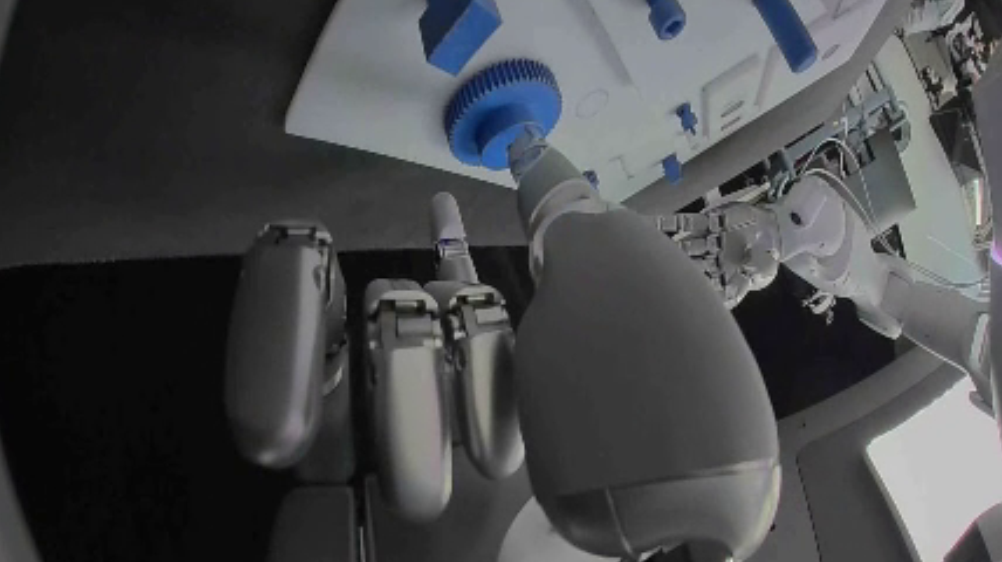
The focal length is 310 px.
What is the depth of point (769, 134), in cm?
43.5
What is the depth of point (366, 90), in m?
0.110
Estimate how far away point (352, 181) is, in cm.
16.4
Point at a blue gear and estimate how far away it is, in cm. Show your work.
Location: (492, 108)
Edge pixels: (453, 150), (550, 73)
Apparent span = sqrt((550 - 453)**2 + (150 - 73)**2) = 124 px
True span ~ 5.4 cm
Distance from the camera = focal length * true span / apparent span = 310 * 5.4 / 124 = 13.5 cm
